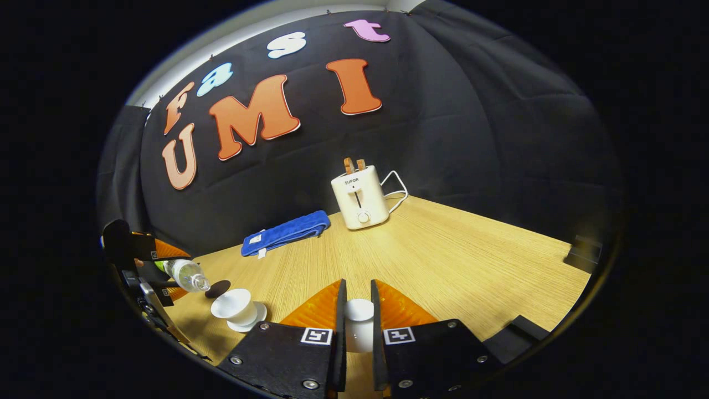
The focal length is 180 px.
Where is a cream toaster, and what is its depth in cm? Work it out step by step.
Location: (360, 197)
Edges: (336, 200), (380, 185)
Apparent size = sqrt((380 - 336)^2 + (200 - 185)^2) = 46 px
Real size ≈ 12.2 cm
Depth = focal length * real size / apparent size = 180 * 12.2 / 46 = 47.7 cm
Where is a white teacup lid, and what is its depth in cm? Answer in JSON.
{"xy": [359, 324], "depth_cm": 8.1}
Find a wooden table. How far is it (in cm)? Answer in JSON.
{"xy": [443, 260], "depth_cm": 22.1}
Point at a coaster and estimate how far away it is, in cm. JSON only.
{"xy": [217, 287], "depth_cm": 29.7}
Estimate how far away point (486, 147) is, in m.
0.509
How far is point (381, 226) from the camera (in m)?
0.443
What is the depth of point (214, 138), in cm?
50.7
